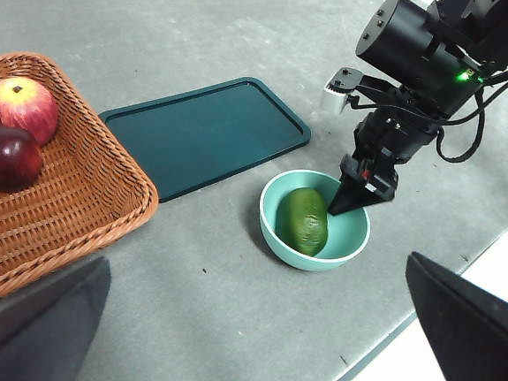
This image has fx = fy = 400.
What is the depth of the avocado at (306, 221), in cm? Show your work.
True size ≈ 4.3 cm
Endpoints: (287, 223), (326, 220)
Size in the image = sqrt((326 - 287)^2 + (223 - 220)^2) = 39 px
Distance = focal length * true size / size in the image = 400 * 4.3 / 39 = 44.1 cm
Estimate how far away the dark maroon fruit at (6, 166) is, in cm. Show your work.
True size ≈ 6.6 cm
Endpoints: (6, 127), (6, 192)
Size in the image = 192 - 127 = 65 px
Distance = focal length * true size / size in the image = 400 * 6.6 / 65 = 40.6 cm
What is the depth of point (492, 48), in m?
0.342
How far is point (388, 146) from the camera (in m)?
0.422
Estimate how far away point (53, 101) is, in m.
0.450
